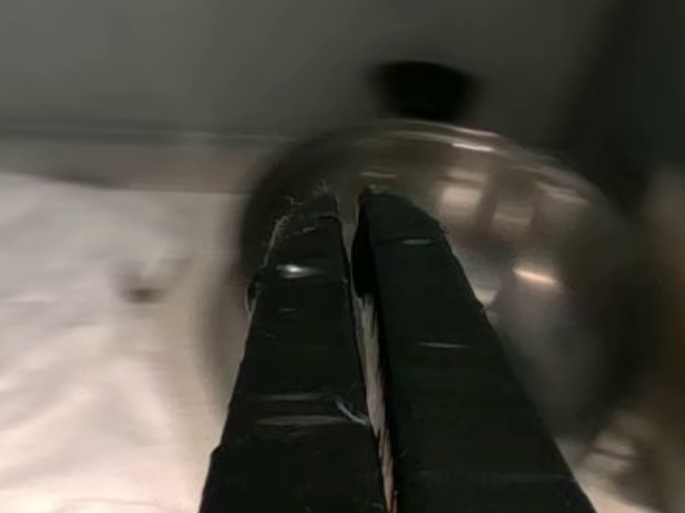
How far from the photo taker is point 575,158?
74.3cm

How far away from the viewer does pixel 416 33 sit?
70.5cm

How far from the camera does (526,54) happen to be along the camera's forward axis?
73.1 centimetres

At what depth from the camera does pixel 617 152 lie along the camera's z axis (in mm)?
686

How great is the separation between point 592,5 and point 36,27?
38.0 cm

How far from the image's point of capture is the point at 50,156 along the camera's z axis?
27.74 inches

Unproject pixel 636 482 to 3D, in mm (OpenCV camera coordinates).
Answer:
(183, 142, 635)

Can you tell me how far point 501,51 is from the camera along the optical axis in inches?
28.57

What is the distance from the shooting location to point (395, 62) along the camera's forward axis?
0.71 meters

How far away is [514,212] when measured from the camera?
0.66m

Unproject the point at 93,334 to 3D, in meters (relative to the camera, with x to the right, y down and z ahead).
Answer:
(-0.153, 0.049, 0.614)

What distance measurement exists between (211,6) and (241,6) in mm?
21

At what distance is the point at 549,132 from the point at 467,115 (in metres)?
0.10

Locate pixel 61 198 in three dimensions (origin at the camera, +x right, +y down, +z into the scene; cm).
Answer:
(-19.0, -3.8, 67.1)

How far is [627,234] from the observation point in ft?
2.01
